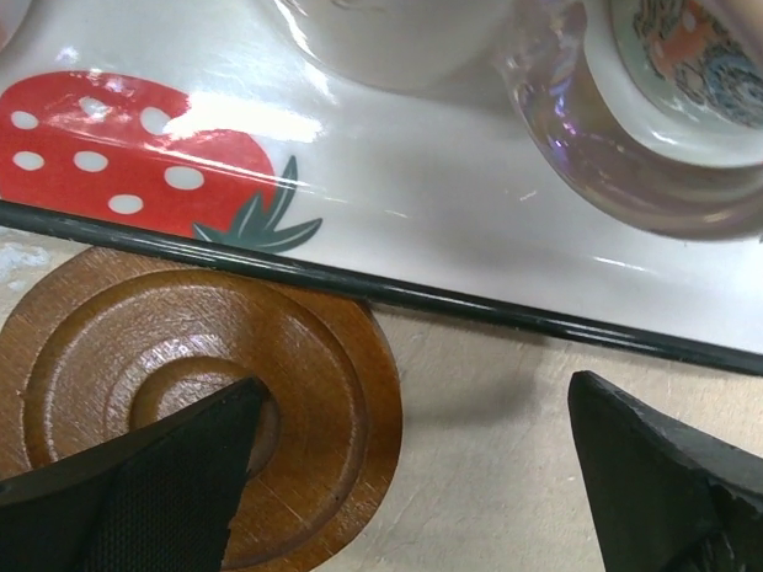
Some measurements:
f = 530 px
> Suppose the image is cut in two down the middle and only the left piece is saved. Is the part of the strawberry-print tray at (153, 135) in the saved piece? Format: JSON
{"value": "yes"}
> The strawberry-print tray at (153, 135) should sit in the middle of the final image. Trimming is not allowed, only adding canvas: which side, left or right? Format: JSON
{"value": "left"}
